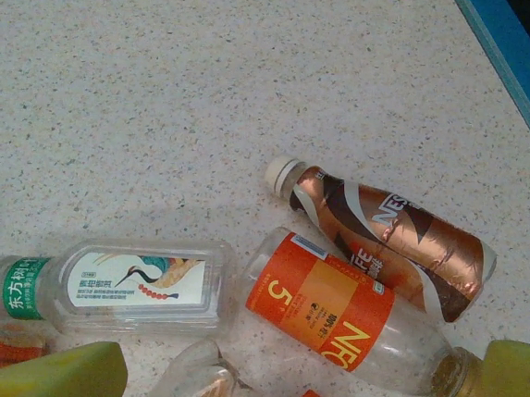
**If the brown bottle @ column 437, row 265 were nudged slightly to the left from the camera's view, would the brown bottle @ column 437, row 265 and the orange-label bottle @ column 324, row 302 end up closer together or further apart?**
closer together

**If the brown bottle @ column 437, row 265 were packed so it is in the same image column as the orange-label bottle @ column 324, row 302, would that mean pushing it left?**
yes

